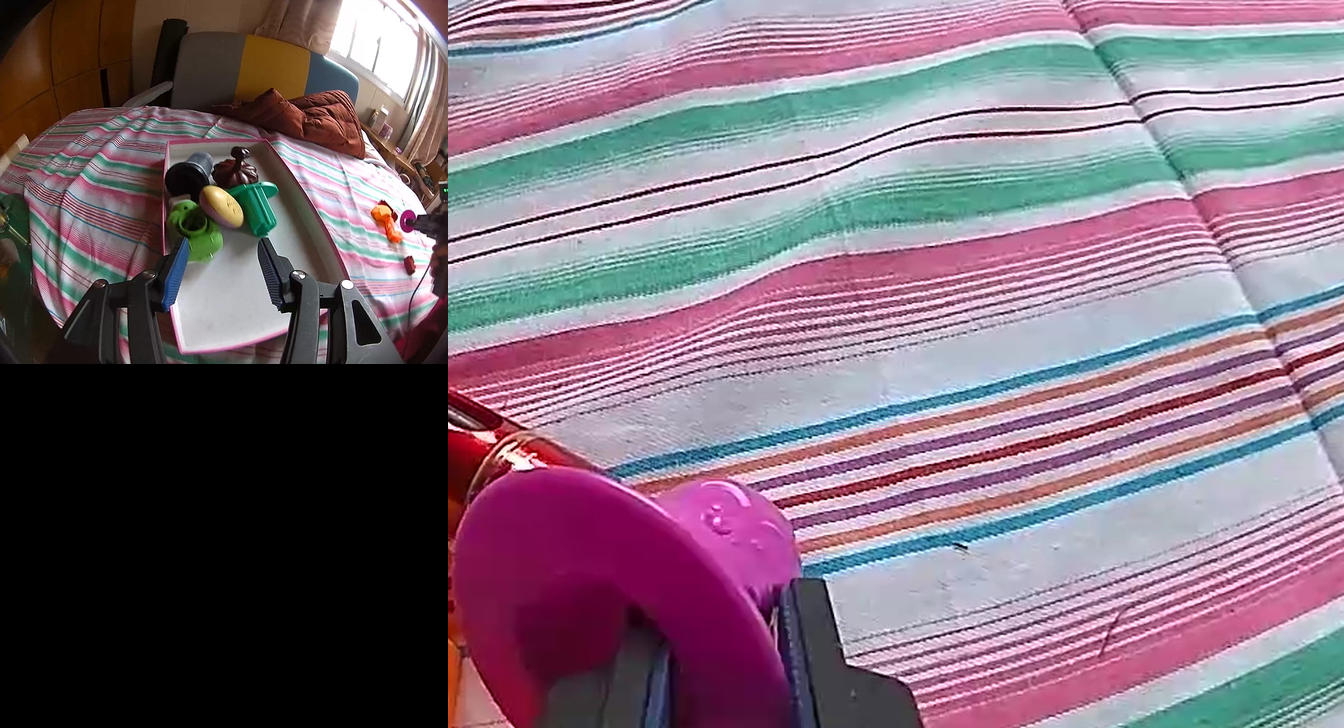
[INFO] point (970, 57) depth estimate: 24.1 cm
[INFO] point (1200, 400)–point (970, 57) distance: 12.0 cm
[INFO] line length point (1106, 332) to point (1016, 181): 4.8 cm
